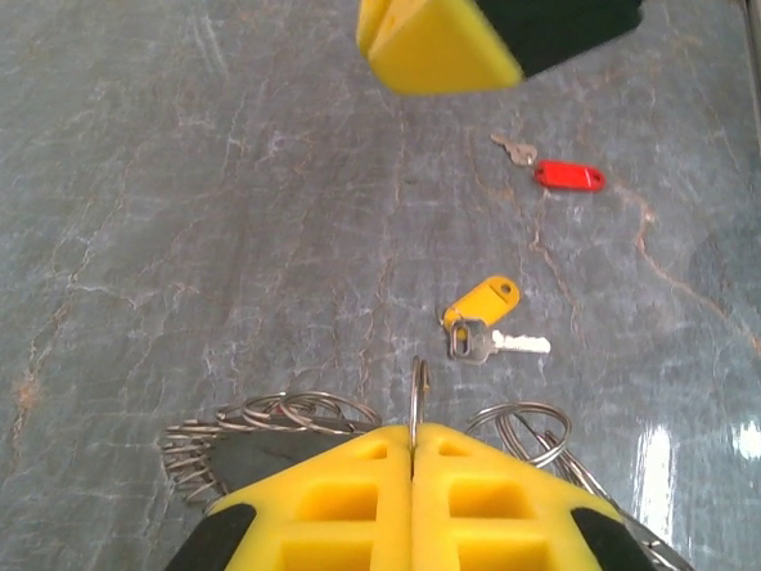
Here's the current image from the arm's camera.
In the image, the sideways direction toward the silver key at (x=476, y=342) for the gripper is right.
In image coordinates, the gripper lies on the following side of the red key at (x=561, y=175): left.
